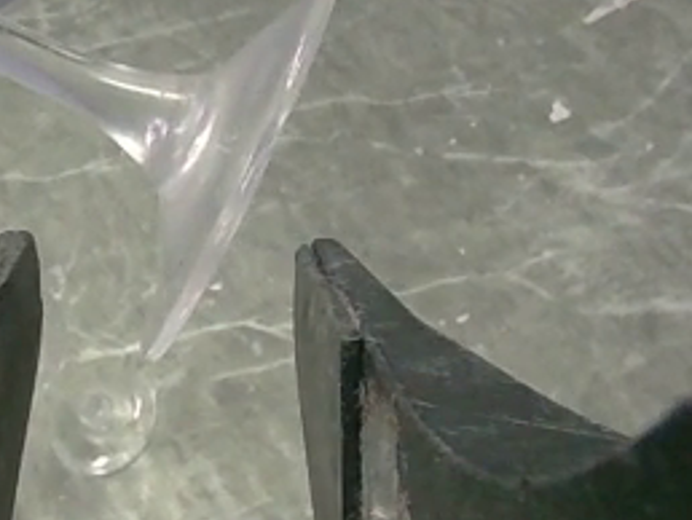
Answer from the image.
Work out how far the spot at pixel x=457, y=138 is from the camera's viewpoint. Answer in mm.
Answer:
627 mm
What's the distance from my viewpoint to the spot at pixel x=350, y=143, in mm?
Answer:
643 mm
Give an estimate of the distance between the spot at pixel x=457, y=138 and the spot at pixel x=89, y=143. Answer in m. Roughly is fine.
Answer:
0.25 m
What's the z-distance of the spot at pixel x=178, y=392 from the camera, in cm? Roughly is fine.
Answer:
60 cm
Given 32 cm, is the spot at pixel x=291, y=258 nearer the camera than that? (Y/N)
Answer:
N
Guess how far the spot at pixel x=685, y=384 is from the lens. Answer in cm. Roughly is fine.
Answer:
54 cm
